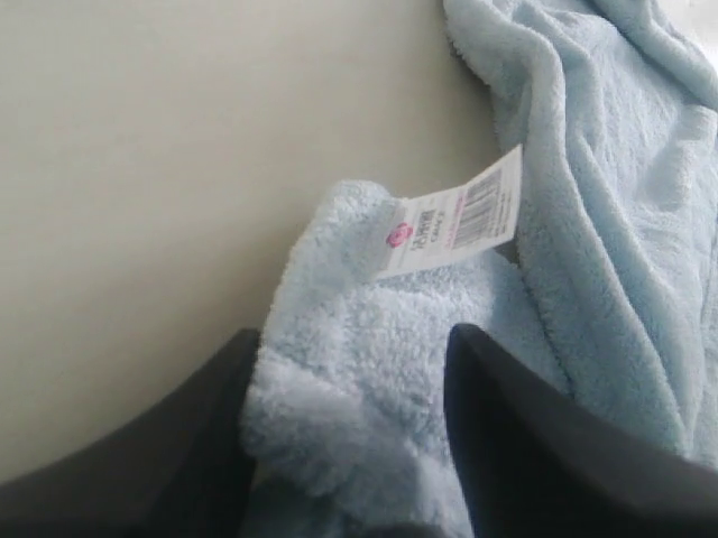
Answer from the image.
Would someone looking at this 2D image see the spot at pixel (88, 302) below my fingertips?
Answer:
no
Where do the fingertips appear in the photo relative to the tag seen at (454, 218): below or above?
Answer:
below
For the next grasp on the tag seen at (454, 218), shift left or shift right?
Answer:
right
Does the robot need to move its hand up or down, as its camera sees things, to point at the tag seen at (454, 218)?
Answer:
up
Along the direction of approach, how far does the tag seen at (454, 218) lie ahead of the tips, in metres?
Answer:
about 0.037 m
